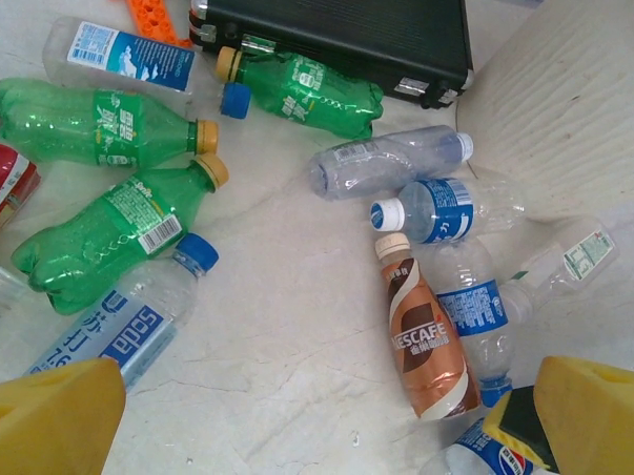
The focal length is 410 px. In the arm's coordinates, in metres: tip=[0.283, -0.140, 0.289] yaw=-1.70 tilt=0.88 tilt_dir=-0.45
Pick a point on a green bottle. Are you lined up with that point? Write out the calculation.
Green bottle: pixel (73, 260)
Spot straight below the gripper: (208, 382)
Offset right in the image: about -0.102 m
Offset up in the image: about 0.078 m
Image right, in the arm's axes = (cos(yaw), sin(yaw)) = (cos(-1.70), sin(-1.70)) = (-0.129, -0.992)
Image up, in the arm's axes = (-sin(yaw), cos(yaw)) = (0.992, -0.129)
Move = offset right * image right + offset up * image up = -0.102 * (-0.129, -0.992) + 0.078 * (0.992, -0.129) = (0.091, 0.091) m
Target = tip + move = (0.283, -0.140) + (0.091, 0.091) = (0.374, -0.049) m
Distance to move = sqrt(0.091^2 + 0.091^2) = 0.129 m
Lined up (within 0.02 m)? 0.129 >= 0.02, so no
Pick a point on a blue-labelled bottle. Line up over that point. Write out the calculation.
Blue-labelled bottle: pixel (134, 322)
Spot straight below the gripper: (208, 382)
Offset right in the image: about -0.057 m
Offset up in the image: about 0.038 m
Image right, in the arm's axes = (cos(yaw), sin(yaw)) = (cos(-1.70), sin(-1.70)) = (-0.129, -0.992)
Image up, in the arm's axes = (-sin(yaw), cos(yaw)) = (0.992, -0.129)
Move = offset right * image right + offset up * image up = -0.057 * (-0.129, -0.992) + 0.038 * (0.992, -0.129) = (0.045, 0.052) m
Target = tip + move = (0.283, -0.140) + (0.045, 0.052) = (0.328, -0.088) m
Distance to move = sqrt(0.045^2 + 0.052^2) = 0.069 m
Lined up already (within 0.02 m)? 0.069 >= 0.02, so no
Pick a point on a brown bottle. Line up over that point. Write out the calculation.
Brown bottle: pixel (437, 379)
Spot straight below the gripper: (208, 382)
Offset right in the image: about 0.174 m
Offset up in the image: about 0.000 m
Image right, in the arm's axes = (cos(yaw), sin(yaw)) = (cos(-1.70), sin(-1.70)) = (-0.129, -0.992)
Image up, in the arm's axes = (-sin(yaw), cos(yaw)) = (0.992, -0.129)
Move = offset right * image right + offset up * image up = 0.174 * (-0.129, -0.992) + 0.000 * (0.992, -0.129) = (-0.022, -0.173) m
Target = tip + move = (0.283, -0.140) + (-0.022, -0.173) = (0.261, -0.313) m
Distance to move = sqrt((-0.022)^2 + (-0.173)^2) = 0.174 m
Lined up already (within 0.02 m)? 0.174 >= 0.02, so no
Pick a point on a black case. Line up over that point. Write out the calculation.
Black case: pixel (388, 27)
Spot straight below the gripper: (208, 382)
Offset right in the image: about 0.140 m
Offset up in the image: about 0.340 m
Image right, in the arm's axes = (cos(yaw), sin(yaw)) = (cos(-1.70), sin(-1.70)) = (-0.129, -0.992)
Image up, in the arm's axes = (-sin(yaw), cos(yaw)) = (0.992, -0.129)
Move = offset right * image right + offset up * image up = 0.140 * (-0.129, -0.992) + 0.340 * (0.992, -0.129) = (0.319, -0.183) m
Target = tip + move = (0.283, -0.140) + (0.319, -0.183) = (0.602, -0.323) m
Distance to move = sqrt(0.319^2 + (-0.183)^2) = 0.368 m
Lined up already (within 0.02 m)? 0.368 >= 0.02, so no
